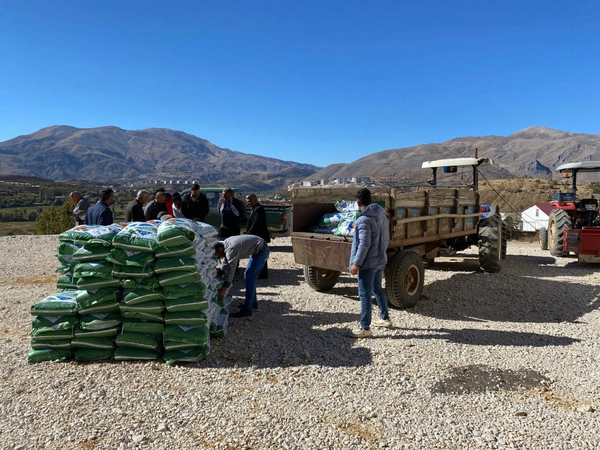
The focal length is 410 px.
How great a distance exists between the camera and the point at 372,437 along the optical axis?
118 inches

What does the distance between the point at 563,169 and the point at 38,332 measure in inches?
462

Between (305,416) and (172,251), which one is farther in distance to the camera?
(172,251)

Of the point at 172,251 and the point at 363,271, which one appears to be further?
the point at 363,271

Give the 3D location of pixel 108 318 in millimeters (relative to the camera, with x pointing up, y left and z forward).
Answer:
(-959, 1973, 4258)

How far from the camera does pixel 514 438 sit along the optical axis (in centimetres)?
297

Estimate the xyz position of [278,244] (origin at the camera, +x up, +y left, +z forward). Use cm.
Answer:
(-67, 73, 1416)

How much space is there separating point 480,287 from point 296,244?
3.55m

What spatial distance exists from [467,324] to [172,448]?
168 inches

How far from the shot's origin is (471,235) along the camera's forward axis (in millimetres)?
9164

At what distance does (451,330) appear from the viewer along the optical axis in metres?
5.42

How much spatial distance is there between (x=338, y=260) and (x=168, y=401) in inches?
126

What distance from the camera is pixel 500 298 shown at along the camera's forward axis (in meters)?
6.96

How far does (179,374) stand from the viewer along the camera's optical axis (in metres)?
3.99

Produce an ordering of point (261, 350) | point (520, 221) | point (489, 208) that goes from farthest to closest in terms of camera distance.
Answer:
1. point (520, 221)
2. point (489, 208)
3. point (261, 350)

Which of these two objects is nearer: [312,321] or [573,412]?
[573,412]

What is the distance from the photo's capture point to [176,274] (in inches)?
166

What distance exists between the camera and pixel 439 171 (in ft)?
33.5

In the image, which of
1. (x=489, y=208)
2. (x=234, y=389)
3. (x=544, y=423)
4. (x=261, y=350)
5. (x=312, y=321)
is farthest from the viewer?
(x=489, y=208)

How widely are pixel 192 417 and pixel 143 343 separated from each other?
1234mm

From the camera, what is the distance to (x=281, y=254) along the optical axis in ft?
39.3

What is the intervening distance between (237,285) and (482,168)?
21.4 ft

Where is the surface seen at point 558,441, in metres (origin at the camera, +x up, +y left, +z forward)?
(-1.54, -1.83, 2.93)
